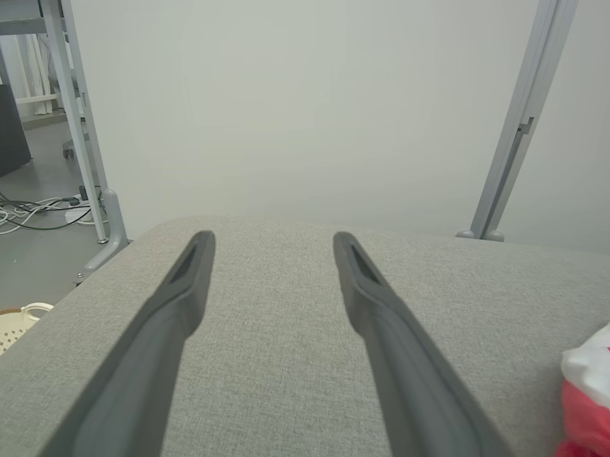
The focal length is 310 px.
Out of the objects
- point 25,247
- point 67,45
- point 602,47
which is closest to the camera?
point 602,47

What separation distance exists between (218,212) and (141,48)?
436mm

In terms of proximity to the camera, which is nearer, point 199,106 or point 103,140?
point 199,106

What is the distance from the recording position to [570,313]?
12.66 inches

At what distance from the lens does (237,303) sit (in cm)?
31.8

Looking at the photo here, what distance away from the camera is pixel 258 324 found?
0.29m

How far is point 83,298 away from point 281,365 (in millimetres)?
232

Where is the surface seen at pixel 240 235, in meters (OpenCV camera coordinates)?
(-0.094, 0.010, 0.452)

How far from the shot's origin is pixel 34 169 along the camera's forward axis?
170.1 centimetres

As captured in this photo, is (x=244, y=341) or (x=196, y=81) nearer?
(x=244, y=341)

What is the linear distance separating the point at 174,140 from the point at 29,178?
144.7 centimetres

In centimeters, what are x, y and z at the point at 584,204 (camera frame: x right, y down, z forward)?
(62.1, -5.3, 71.5)

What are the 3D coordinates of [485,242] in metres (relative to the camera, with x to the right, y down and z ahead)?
(0.261, 0.020, 0.470)

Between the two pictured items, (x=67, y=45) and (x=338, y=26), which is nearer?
(x=338, y=26)

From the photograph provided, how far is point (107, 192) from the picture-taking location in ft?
2.91

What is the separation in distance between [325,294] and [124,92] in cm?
74.3

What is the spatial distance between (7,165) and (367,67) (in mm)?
2041

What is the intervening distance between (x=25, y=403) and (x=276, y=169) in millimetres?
639

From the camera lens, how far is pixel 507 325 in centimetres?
30.3

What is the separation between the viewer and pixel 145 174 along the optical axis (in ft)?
2.76

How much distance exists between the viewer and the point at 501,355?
10.74 inches

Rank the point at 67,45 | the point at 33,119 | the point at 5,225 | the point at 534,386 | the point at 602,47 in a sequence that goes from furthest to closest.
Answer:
the point at 33,119, the point at 5,225, the point at 67,45, the point at 602,47, the point at 534,386

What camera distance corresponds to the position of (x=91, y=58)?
0.71m
